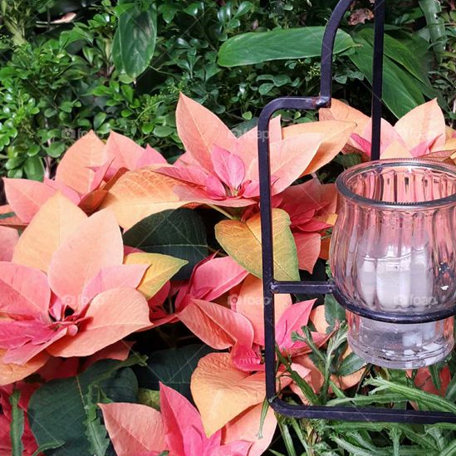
The camera depth at the pink glass candle holder at x=402, y=259 is 50 centimetres.
